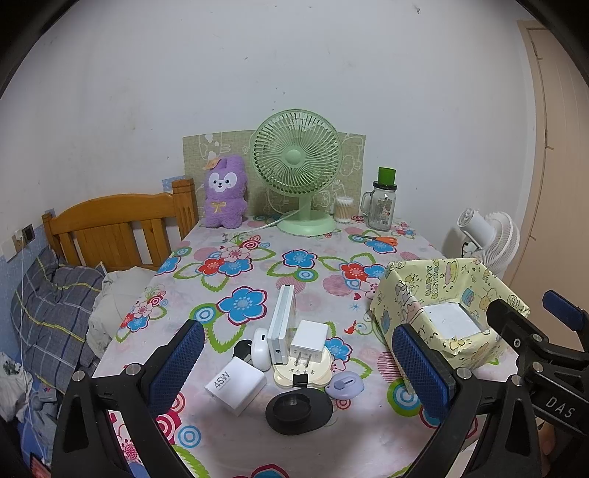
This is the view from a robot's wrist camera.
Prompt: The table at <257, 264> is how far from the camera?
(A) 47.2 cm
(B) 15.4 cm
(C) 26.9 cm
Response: (A) 47.2 cm

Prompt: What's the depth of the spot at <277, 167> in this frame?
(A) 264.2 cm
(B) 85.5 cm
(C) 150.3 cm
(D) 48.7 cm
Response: (D) 48.7 cm

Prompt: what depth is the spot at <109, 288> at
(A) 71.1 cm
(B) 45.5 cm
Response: (B) 45.5 cm

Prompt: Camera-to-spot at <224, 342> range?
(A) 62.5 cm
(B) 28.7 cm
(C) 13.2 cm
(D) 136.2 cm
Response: (B) 28.7 cm

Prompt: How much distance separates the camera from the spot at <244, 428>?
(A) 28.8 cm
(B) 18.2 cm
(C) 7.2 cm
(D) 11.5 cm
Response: (B) 18.2 cm

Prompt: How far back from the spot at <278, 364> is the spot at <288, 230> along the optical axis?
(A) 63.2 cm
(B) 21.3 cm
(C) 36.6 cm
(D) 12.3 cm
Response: (C) 36.6 cm

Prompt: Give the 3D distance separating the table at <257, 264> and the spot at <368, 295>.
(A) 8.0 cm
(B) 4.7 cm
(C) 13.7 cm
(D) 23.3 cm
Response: (D) 23.3 cm

